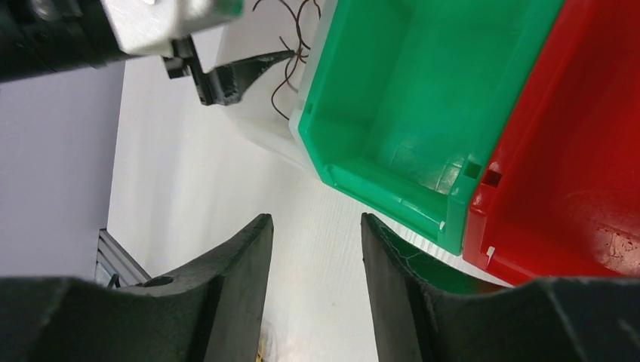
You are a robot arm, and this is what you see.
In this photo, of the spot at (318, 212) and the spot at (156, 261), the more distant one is the spot at (156, 261).
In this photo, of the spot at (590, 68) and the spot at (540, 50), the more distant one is the spot at (590, 68).
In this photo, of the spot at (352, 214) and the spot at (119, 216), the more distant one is the spot at (119, 216).
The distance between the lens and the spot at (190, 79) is 47 centimeters.
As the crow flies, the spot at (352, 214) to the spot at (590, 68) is 19 centimeters.
